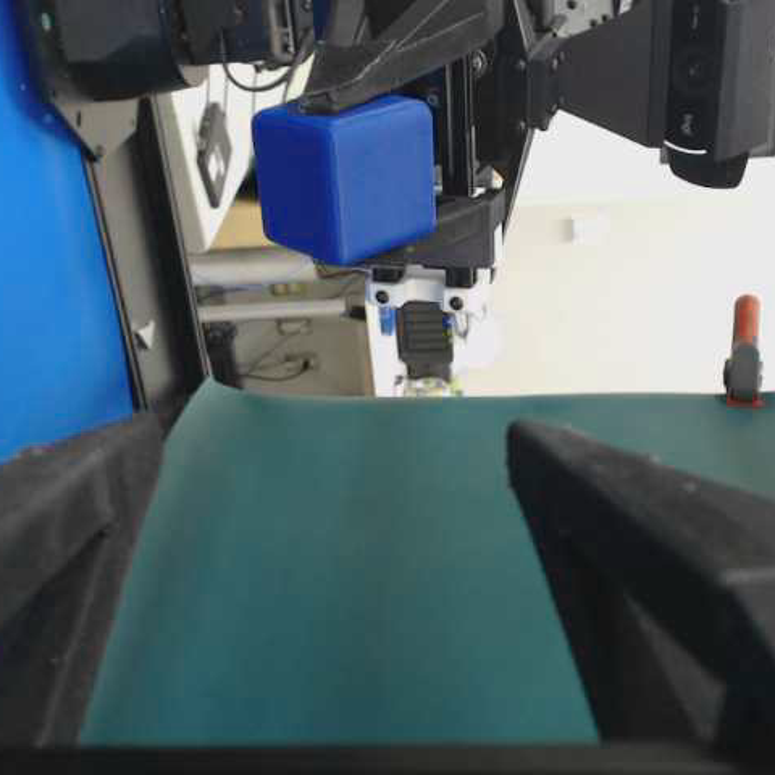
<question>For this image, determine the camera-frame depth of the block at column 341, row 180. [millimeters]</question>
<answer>Approximately 289 millimeters</answer>
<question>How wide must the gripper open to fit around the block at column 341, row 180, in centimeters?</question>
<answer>Approximately 5.3 centimeters</answer>
